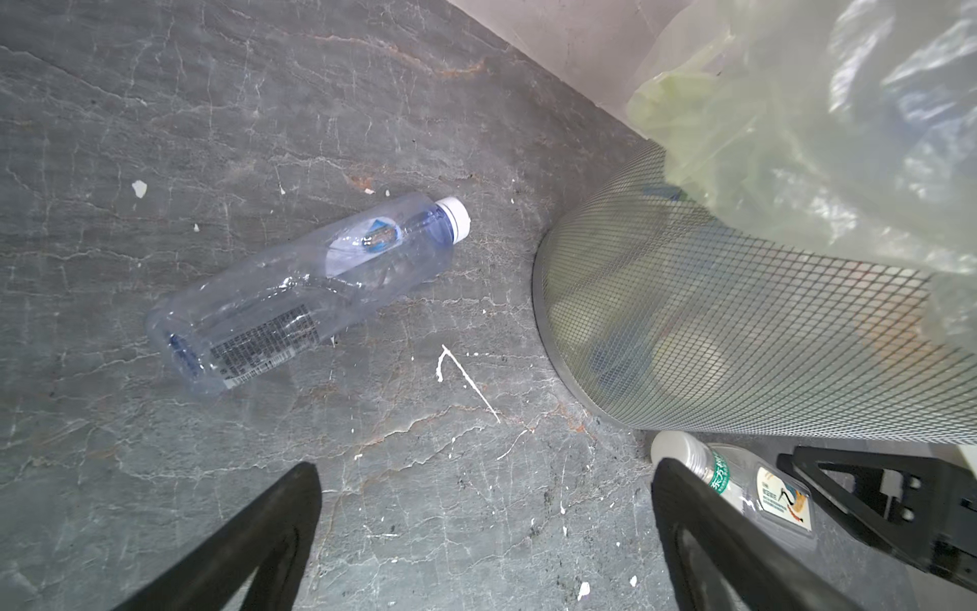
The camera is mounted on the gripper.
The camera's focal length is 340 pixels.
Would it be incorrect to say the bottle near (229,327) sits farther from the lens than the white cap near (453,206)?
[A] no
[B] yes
B
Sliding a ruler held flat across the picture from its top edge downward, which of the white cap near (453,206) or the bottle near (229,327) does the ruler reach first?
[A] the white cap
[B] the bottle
A
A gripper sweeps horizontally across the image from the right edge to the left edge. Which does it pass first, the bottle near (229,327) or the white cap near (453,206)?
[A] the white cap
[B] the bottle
A
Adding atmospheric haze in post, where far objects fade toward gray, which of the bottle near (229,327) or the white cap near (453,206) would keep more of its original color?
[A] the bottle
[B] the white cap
A
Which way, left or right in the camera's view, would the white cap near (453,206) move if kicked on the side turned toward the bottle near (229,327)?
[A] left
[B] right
B
